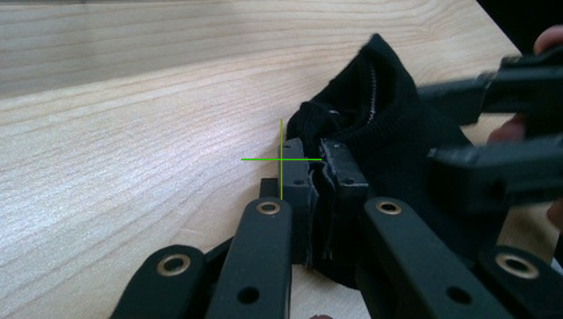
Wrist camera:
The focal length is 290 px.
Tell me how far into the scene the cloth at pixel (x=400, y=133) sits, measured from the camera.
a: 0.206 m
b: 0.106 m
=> b: 0.106 m
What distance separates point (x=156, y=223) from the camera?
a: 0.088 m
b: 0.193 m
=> a: 0.088 m
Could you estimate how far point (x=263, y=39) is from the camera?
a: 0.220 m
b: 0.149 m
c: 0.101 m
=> b: 0.149 m
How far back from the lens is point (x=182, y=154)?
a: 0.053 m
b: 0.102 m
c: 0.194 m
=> b: 0.102 m
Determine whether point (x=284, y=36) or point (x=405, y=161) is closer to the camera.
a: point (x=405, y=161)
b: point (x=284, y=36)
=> a: point (x=405, y=161)
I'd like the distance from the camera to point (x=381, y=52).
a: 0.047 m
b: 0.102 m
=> b: 0.102 m
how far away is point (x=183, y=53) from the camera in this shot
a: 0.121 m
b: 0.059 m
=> a: 0.121 m
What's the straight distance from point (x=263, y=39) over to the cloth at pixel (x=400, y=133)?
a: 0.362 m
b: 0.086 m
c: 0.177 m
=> b: 0.086 m
